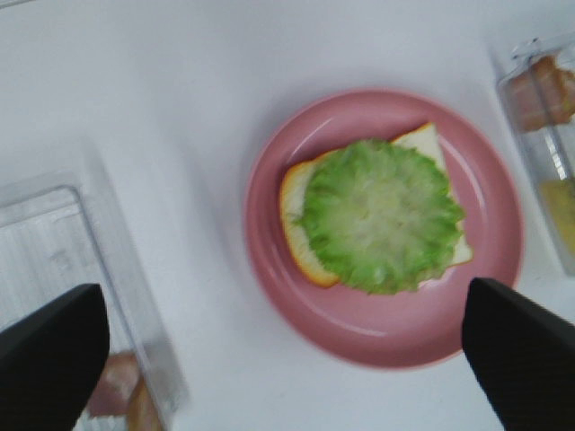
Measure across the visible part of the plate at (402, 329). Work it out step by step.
Physical size ≈ 19.8 cm
Edge pixels: (297, 329), (465, 120)
Apparent size = √((465 − 297)² + (329 − 120)²) = 268 px
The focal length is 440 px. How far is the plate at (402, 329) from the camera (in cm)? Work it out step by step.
Depth = focal length × physical size / apparent size = 440 × 19.8 / 268 = 32.5 cm
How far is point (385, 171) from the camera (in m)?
0.321
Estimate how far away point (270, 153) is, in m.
0.325
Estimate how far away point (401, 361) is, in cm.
32.4
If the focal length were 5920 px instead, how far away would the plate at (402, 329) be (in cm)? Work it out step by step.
Depth = focal length × physical size / apparent size = 5920 × 19.8 / 268 = 437.4 cm
